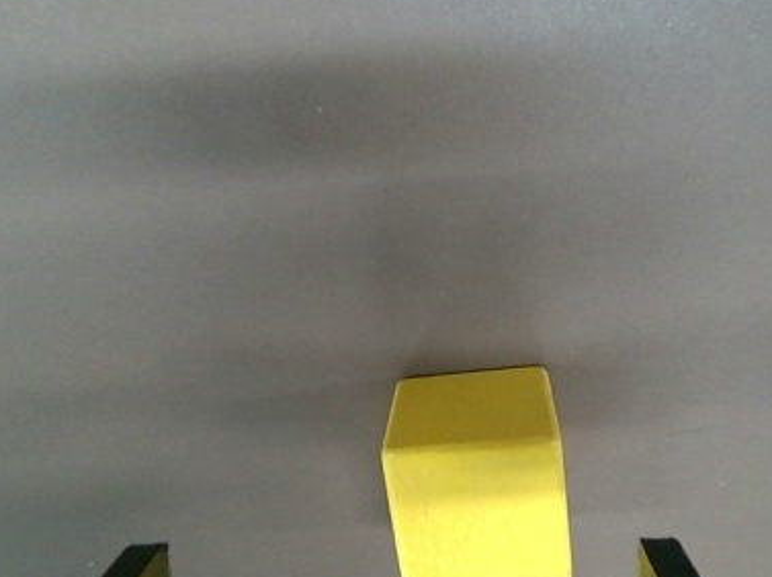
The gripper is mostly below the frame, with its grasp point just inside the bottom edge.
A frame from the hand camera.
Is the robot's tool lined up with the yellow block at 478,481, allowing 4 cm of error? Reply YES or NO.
YES
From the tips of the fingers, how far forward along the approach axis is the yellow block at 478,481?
5.5 cm
